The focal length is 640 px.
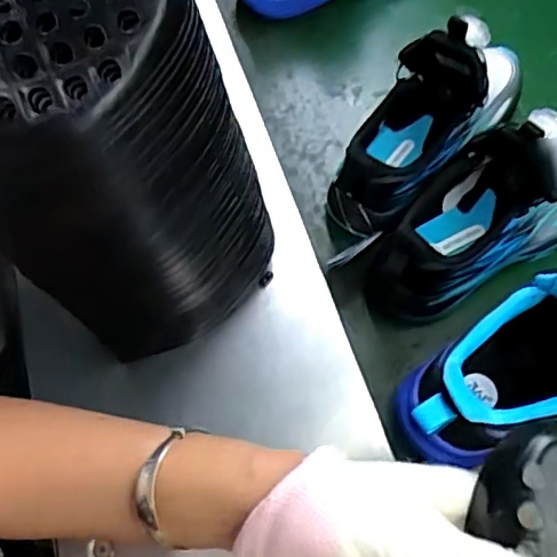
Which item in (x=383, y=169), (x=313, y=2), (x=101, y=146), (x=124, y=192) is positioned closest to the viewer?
(x=101, y=146)

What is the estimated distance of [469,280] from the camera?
485 millimetres

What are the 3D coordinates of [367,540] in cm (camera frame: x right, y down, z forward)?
(3.3, 9.9, 24.2)

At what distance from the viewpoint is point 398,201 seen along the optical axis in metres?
0.509

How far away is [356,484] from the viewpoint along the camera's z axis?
263 millimetres

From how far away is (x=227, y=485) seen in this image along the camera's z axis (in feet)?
0.894

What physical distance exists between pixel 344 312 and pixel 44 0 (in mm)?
324

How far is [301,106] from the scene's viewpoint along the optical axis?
610 millimetres

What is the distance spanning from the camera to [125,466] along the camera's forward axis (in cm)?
29.5

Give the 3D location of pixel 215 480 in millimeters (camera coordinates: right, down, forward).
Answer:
(-27, 87, 275)

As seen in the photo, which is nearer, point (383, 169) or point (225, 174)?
point (225, 174)

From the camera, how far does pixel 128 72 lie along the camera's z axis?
0.281 m

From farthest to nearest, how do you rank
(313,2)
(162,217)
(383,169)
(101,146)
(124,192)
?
(313,2) → (383,169) → (162,217) → (124,192) → (101,146)

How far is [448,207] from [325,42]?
9.95 inches

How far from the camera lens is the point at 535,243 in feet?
1.663

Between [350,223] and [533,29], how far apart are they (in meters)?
0.308

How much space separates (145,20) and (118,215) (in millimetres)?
100

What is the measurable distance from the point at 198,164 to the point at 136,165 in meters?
0.044

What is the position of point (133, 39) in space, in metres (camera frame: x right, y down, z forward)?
(-0.064, -0.106, 0.279)

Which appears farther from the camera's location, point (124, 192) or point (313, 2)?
point (313, 2)

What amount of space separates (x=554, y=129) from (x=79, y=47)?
1.022 ft

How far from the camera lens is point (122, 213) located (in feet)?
1.088

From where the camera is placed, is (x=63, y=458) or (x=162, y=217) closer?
(x=63, y=458)
